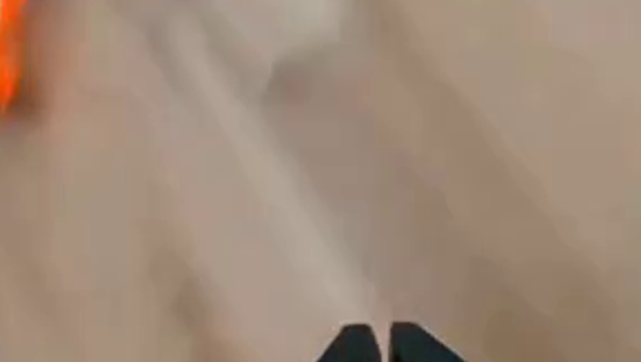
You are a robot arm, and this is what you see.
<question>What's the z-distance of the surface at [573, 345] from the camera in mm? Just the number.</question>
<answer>187</answer>
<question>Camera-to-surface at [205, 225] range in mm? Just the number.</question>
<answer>224</answer>
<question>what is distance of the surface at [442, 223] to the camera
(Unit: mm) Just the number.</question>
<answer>203</answer>
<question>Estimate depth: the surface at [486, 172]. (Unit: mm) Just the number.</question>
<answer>202</answer>
